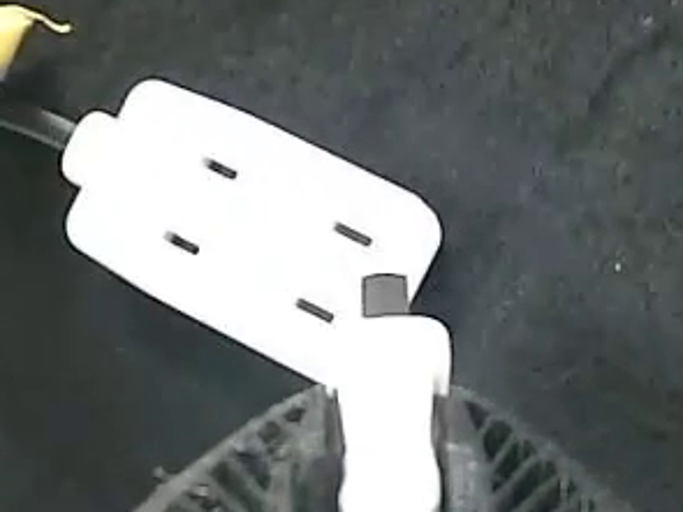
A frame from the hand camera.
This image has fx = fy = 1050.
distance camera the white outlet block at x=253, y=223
Roughly 6.0 inches.
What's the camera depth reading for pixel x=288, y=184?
Roughly 6.0 inches.
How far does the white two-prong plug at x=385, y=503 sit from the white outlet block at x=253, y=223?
Roughly 2.0 inches.
